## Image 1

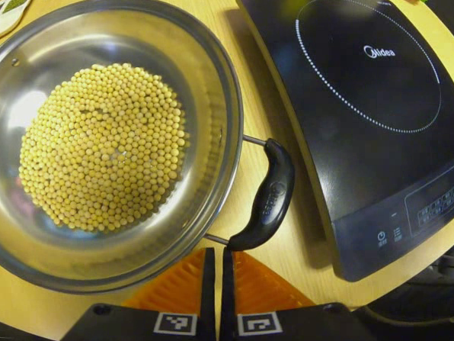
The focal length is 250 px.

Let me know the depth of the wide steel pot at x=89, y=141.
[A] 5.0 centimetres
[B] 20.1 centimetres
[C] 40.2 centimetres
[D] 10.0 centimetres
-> [B] 20.1 centimetres
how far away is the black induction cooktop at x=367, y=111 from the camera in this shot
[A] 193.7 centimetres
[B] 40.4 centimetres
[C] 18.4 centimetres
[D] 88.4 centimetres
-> [C] 18.4 centimetres
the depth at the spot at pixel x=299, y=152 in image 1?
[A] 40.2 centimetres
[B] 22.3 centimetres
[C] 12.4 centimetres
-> [B] 22.3 centimetres
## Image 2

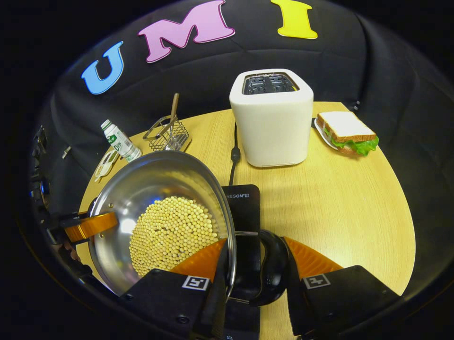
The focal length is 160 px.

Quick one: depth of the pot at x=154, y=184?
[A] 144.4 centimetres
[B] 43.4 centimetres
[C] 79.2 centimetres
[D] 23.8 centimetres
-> [D] 23.8 centimetres
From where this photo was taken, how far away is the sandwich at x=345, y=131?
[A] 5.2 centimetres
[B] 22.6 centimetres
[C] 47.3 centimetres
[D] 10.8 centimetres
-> [B] 22.6 centimetres
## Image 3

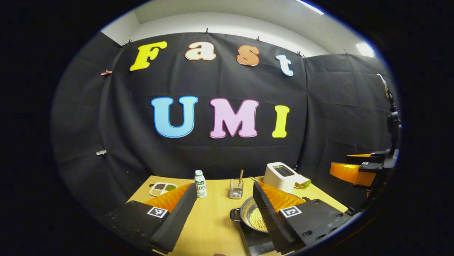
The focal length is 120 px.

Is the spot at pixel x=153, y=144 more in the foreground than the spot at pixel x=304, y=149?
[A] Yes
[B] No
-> [A] Yes
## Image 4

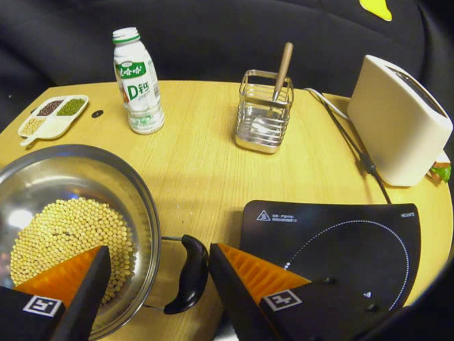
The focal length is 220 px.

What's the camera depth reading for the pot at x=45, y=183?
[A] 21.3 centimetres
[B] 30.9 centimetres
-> [A] 21.3 centimetres
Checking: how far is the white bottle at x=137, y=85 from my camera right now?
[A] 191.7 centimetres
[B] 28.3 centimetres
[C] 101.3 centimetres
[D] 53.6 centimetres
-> [B] 28.3 centimetres
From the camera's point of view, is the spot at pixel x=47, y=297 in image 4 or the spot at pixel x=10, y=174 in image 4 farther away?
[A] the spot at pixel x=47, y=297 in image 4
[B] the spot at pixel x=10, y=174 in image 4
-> [B] the spot at pixel x=10, y=174 in image 4
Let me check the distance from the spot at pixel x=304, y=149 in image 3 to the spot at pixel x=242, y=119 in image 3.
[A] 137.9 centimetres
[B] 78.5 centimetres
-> [B] 78.5 centimetres
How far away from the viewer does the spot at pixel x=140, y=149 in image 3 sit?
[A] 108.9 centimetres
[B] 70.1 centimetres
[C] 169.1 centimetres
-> [B] 70.1 centimetres
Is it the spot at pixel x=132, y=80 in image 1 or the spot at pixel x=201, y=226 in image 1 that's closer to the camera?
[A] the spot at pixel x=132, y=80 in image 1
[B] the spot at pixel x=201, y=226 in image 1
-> [B] the spot at pixel x=201, y=226 in image 1
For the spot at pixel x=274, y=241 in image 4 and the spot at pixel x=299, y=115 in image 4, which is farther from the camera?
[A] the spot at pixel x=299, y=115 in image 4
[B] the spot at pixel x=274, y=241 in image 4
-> [A] the spot at pixel x=299, y=115 in image 4
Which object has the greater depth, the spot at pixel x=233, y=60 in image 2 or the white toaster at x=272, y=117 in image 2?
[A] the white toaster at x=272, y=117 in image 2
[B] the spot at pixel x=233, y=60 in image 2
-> [B] the spot at pixel x=233, y=60 in image 2
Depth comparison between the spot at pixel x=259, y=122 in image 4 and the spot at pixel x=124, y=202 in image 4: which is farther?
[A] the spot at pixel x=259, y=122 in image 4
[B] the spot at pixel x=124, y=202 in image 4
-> [A] the spot at pixel x=259, y=122 in image 4
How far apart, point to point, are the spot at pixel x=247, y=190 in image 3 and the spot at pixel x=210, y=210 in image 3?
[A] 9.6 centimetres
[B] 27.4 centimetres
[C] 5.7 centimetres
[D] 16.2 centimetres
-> [B] 27.4 centimetres
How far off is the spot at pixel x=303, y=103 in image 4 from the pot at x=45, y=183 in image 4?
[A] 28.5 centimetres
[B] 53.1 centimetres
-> [B] 53.1 centimetres
